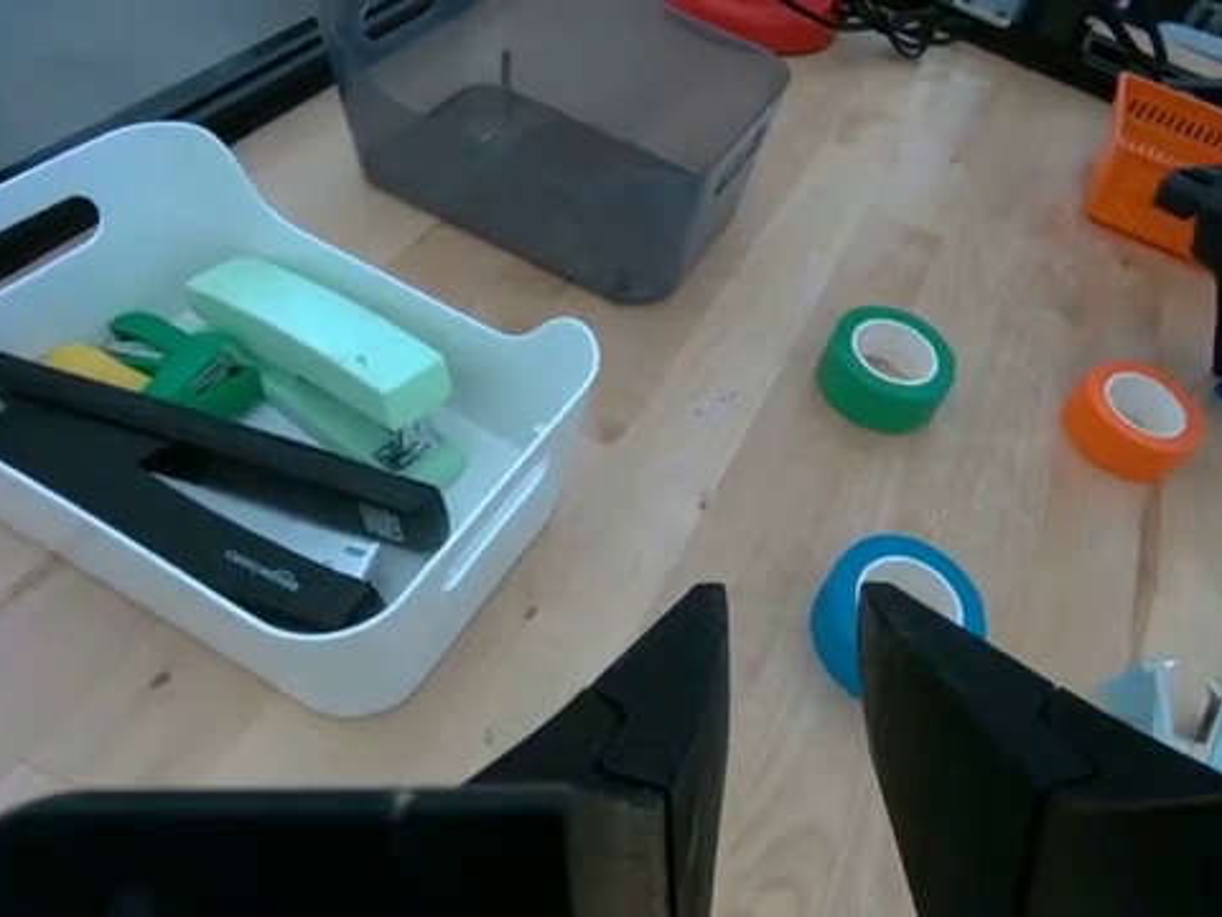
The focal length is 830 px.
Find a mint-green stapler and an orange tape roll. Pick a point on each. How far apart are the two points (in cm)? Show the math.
Mint-green stapler: at (357, 380), depth: about 27.1 cm
Orange tape roll: at (1131, 419), depth: about 41.5 cm
Offset across the image: about 32.9 cm
Depth offset = 41.5 - 27.1 = 14.4 cm
Straight-line distance = sqrt(offset across the image^2 + depth offset^2) = sqrt(32.9^2 + 14.4^2) = 35.9 cm
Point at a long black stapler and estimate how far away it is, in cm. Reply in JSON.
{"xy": [90, 436], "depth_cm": 26.2}
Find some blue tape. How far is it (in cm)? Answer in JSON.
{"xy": [877, 548], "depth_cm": 31.6}
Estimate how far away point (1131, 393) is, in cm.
41.7
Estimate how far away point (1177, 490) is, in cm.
40.7
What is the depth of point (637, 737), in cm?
6.6
